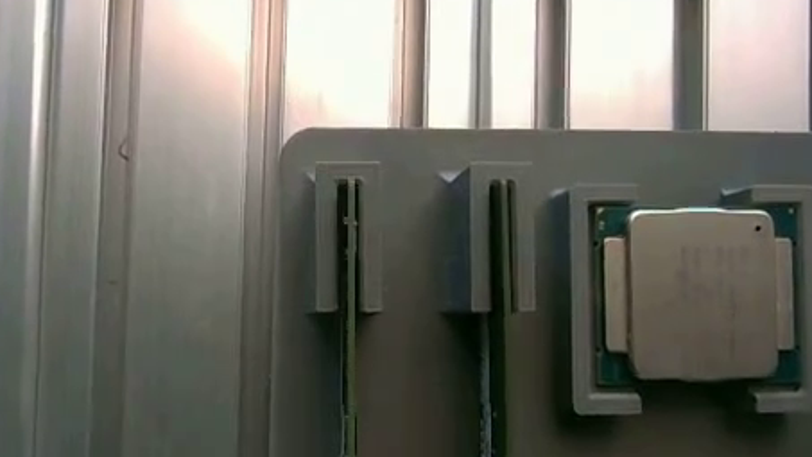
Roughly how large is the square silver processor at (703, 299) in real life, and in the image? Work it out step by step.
Physical size ≈ 4.3 cm
Edge pixels: (701, 208), (705, 380)
Apparent size = √((705 − 701)² + (380 − 208)²) = 172 px
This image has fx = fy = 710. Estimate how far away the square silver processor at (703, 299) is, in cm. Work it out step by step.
Depth = focal length × physical size ÷ apparent size = 710 × 4.3 ÷ 172 = 17.8 cm
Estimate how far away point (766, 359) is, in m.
0.176
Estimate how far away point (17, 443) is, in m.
0.189
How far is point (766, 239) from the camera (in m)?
0.177
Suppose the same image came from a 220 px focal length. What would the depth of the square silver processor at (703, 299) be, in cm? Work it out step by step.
Depth = focal length × physical size ÷ apparent size = 220 × 4.3 ÷ 172 = 5.5 cm
